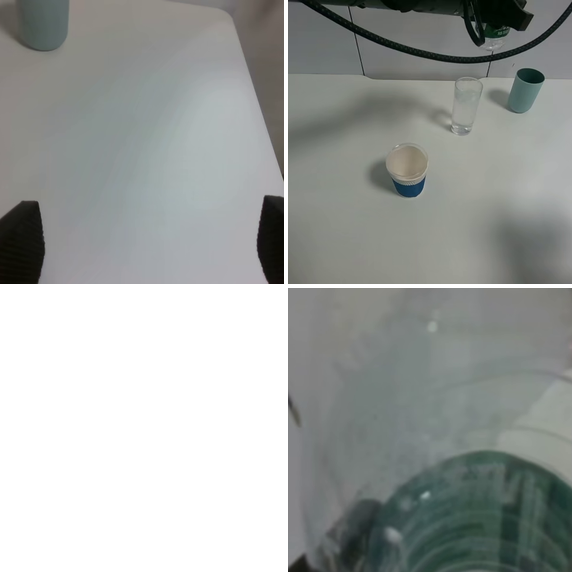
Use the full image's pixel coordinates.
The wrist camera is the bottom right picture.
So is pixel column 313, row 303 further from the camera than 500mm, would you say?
no

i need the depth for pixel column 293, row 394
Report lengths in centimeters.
around 33.7cm

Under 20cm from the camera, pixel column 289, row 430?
no

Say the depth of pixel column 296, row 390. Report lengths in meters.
around 0.336m

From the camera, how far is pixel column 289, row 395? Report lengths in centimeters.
around 33.6cm

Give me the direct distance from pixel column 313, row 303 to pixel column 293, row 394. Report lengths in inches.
around 2.4in

